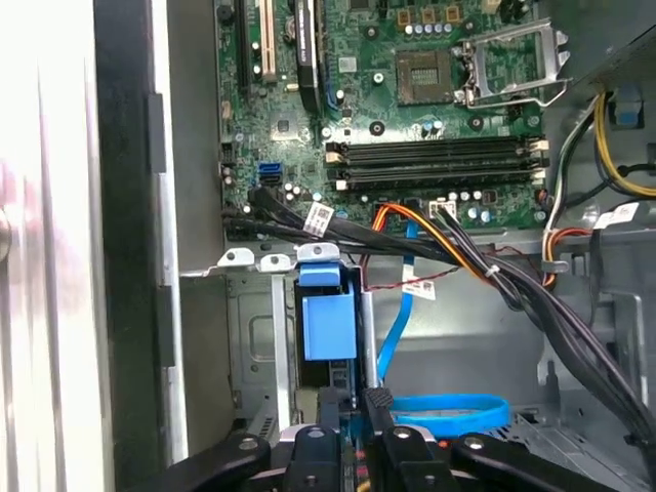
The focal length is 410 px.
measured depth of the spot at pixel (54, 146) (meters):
0.338
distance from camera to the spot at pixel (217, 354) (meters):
0.288
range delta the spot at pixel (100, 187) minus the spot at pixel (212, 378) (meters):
-0.115
